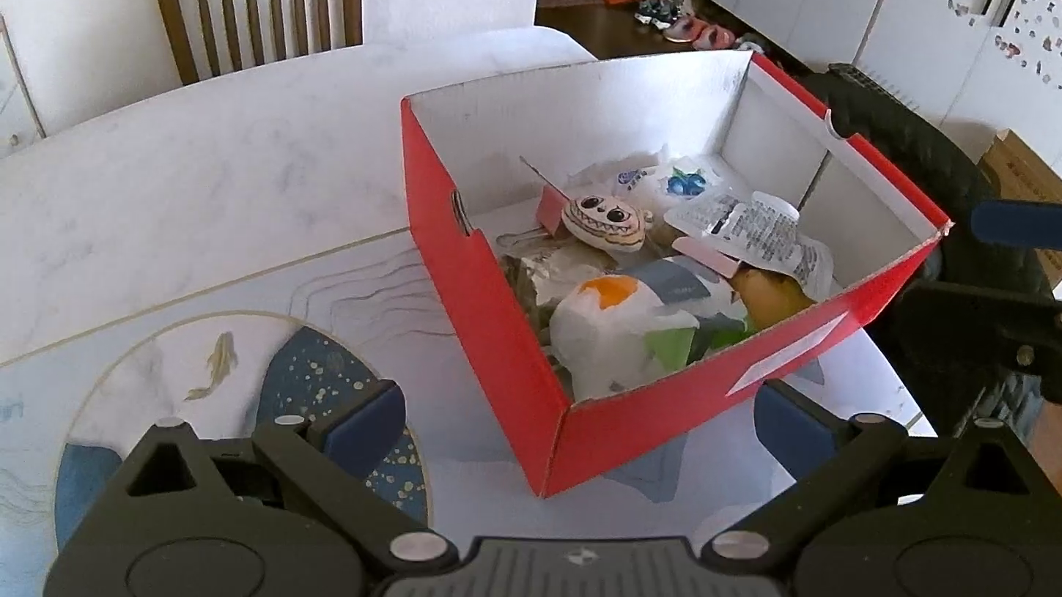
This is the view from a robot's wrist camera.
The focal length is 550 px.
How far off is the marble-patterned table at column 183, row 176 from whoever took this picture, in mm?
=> 371 millimeters.
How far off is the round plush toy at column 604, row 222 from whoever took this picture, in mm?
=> 310 millimeters.
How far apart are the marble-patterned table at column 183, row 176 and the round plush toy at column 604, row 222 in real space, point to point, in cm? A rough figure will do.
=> 36 centimeters.
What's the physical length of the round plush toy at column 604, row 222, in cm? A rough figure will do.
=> 5 centimeters.
